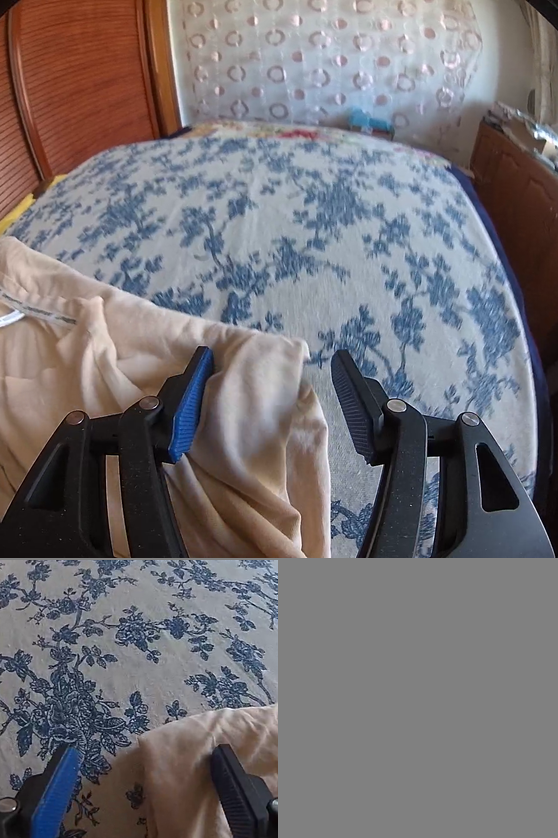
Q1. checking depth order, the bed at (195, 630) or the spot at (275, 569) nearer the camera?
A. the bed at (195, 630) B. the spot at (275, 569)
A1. A. the bed at (195, 630)

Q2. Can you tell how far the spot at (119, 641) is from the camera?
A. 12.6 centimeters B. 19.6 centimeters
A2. B. 19.6 centimeters

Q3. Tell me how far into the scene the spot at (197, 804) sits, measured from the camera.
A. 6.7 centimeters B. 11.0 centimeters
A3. B. 11.0 centimeters

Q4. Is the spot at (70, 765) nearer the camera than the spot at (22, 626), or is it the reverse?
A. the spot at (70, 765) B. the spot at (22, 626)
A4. A. the spot at (70, 765)

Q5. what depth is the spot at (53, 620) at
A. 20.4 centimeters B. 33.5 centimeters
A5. A. 20.4 centimeters

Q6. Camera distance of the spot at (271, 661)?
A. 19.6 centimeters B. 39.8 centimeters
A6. A. 19.6 centimeters

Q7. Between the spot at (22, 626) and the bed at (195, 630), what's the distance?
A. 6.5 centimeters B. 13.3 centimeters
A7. B. 13.3 centimeters

